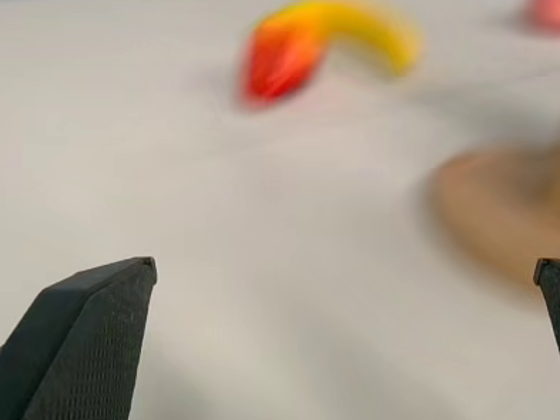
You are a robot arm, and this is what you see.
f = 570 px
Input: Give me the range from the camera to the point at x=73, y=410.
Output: The point at x=73, y=410 is at a depth of 67 mm.
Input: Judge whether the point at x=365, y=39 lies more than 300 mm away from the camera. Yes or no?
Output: Yes
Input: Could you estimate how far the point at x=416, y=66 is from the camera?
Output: In camera coordinates, the point at x=416, y=66 has a depth of 450 mm.
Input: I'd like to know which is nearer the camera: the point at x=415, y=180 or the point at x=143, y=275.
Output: Looking at the point at x=415, y=180 and the point at x=143, y=275, what sits nearer the lens is the point at x=143, y=275.
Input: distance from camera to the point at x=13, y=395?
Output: The depth of the point at x=13, y=395 is 60 mm.
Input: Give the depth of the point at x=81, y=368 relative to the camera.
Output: From where the picture was taken, the point at x=81, y=368 is about 70 mm away.
